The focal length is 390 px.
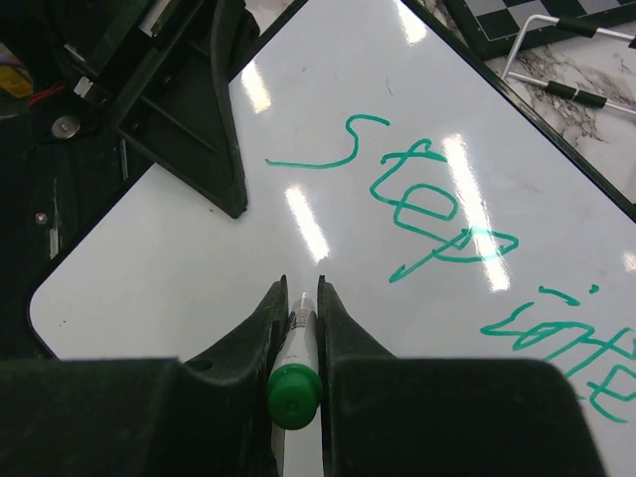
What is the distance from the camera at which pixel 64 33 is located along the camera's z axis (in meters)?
0.214

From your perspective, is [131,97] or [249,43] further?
[249,43]

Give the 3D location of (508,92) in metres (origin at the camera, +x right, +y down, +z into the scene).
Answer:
(0.101, -0.079, 0.208)

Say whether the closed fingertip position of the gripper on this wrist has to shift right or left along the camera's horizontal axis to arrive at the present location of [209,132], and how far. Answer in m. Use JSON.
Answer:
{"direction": "left", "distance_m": 0.054}

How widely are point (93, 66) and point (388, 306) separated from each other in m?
0.194

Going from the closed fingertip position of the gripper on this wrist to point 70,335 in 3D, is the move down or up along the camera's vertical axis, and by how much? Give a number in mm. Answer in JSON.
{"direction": "down", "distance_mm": 36}

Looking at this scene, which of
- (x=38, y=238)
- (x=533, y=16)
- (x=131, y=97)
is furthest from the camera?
(x=38, y=238)

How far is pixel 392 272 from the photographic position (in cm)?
21.8

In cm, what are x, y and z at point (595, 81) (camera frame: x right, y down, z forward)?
(27.6, -15.9, 38.7)

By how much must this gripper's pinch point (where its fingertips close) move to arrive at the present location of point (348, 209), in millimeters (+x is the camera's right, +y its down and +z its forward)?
(22, -37, 71)

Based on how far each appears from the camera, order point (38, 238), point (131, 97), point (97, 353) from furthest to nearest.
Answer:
1. point (38, 238)
2. point (97, 353)
3. point (131, 97)

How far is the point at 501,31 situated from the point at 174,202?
0.367m

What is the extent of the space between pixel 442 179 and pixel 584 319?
0.102 m

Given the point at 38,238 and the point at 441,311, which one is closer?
the point at 441,311

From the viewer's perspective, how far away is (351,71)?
0.217m

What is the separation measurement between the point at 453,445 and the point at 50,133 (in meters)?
0.486

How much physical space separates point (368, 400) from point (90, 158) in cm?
43.8

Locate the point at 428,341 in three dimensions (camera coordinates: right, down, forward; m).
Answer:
(0.058, 0.054, 0.209)

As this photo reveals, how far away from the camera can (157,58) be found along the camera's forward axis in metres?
0.199

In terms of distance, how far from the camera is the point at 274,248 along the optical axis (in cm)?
22.4

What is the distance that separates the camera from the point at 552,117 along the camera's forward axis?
375 mm

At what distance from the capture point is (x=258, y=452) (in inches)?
2.93

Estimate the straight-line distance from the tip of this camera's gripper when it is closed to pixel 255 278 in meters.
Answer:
0.080

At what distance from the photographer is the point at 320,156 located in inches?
8.69

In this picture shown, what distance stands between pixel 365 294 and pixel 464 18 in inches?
13.66

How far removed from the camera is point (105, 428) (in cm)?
3.1
